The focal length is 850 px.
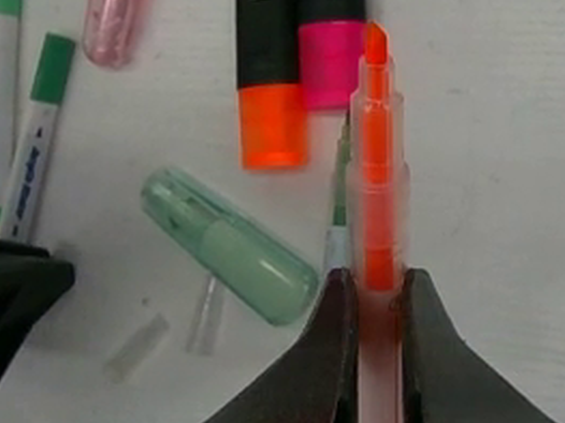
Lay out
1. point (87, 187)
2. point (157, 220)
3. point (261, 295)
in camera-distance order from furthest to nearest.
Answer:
point (87, 187), point (157, 220), point (261, 295)

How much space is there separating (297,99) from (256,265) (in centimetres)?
6.7

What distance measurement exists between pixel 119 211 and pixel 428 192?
0.450 feet

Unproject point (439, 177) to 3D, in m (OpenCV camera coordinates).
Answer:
(0.060, -0.013, 0.319)

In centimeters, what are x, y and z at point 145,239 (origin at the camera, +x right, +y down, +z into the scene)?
(-5.7, 1.1, 37.2)

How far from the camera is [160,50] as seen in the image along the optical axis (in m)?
0.366

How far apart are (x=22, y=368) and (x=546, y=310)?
0.769 feet

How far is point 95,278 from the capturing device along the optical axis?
0.382 meters

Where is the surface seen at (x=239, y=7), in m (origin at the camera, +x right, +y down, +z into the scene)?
(-0.017, -0.081, 0.337)

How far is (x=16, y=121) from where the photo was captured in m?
0.397

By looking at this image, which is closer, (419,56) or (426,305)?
(426,305)

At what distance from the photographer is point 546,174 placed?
11.91 inches

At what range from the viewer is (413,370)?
0.099m

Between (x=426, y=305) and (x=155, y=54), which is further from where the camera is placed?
(x=155, y=54)

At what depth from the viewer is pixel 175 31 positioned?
0.363m

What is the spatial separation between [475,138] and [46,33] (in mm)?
193

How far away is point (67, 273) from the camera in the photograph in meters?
0.373

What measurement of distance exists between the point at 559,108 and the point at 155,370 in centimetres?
19.9

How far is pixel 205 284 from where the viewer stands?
0.360m

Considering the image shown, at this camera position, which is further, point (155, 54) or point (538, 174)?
point (155, 54)

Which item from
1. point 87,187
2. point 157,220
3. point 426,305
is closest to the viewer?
point 426,305

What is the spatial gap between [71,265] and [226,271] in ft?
0.249

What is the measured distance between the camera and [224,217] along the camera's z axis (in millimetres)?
347
